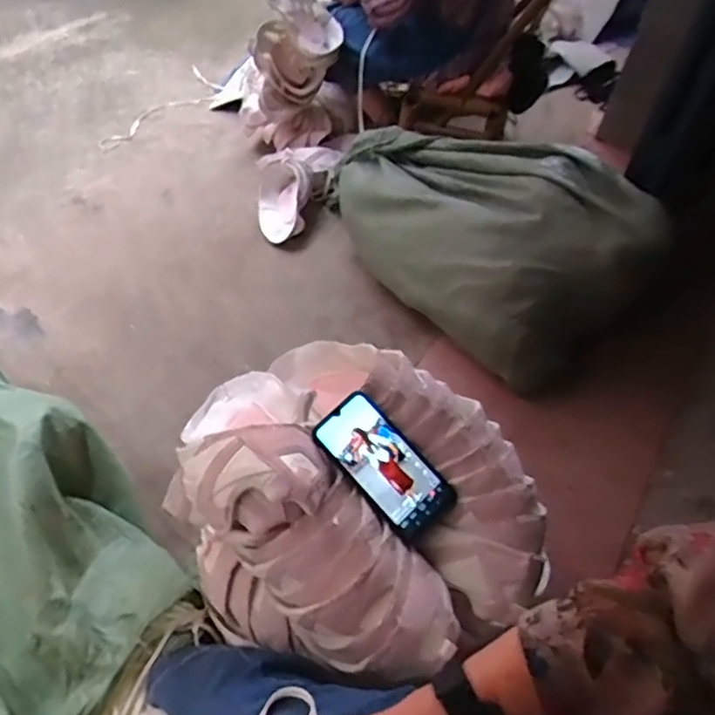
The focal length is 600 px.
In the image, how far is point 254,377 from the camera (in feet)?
2.833

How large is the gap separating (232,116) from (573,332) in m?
1.467

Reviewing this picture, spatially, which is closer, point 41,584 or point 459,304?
point 41,584

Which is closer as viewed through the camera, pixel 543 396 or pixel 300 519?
pixel 300 519

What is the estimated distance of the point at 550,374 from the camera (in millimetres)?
1231

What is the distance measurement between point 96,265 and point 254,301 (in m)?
0.464

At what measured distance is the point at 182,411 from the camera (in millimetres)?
1271

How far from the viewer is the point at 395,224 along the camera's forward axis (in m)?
1.346

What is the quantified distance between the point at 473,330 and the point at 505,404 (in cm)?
17.8

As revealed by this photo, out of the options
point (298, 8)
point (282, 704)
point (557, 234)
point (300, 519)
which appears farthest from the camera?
point (298, 8)

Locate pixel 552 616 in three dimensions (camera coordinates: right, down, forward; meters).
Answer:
(0.124, 0.164, 0.384)

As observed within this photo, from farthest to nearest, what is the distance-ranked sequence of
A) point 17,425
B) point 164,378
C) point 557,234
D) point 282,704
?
point 164,378 > point 557,234 > point 17,425 > point 282,704

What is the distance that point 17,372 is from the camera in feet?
4.304

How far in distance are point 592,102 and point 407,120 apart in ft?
3.089

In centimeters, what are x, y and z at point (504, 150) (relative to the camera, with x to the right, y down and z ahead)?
(31.1, -43.8, 127.6)

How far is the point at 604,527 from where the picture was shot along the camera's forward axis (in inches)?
43.03

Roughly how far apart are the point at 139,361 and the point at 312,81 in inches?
38.25

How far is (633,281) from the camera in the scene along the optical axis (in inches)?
49.31

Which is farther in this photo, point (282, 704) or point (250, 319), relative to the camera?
point (250, 319)

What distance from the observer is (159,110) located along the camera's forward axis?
215.8cm

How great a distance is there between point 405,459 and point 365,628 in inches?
7.08

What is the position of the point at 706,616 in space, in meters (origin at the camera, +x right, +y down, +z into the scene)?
(0.187, 0.139, 0.323)

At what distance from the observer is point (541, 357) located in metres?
1.204
